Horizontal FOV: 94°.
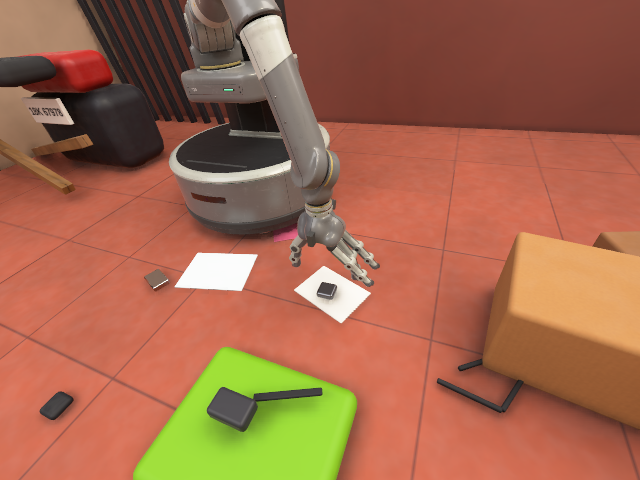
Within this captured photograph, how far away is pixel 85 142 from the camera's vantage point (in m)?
1.41

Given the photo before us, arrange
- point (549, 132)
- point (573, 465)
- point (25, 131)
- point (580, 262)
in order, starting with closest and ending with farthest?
point (573, 465) → point (580, 262) → point (549, 132) → point (25, 131)

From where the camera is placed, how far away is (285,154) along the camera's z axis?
39.34 inches

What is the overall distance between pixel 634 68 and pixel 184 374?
6.972 ft

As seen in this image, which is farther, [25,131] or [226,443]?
[25,131]

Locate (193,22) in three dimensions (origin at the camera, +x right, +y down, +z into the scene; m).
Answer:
(-0.336, -0.578, 0.799)

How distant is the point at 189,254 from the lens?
1048mm

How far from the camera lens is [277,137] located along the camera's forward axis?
1.12m

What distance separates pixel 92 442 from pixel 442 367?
2.431 feet

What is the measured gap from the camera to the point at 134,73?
2.22 metres

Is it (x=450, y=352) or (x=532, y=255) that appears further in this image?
(x=450, y=352)

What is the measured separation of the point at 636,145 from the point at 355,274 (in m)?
1.63

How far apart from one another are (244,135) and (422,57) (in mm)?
1109

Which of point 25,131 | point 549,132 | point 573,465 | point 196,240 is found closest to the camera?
point 573,465

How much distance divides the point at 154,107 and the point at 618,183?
3.02m

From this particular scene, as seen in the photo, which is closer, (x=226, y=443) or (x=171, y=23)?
(x=226, y=443)

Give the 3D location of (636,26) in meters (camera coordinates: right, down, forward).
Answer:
(1.329, -0.897, 1.263)

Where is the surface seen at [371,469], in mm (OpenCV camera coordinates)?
(91, 406, 532)

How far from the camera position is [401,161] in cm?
147.3

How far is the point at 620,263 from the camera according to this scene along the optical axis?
1.938 feet

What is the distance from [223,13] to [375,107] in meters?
1.34

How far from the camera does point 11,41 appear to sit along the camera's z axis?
1792 millimetres

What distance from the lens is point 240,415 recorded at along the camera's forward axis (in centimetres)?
51.7
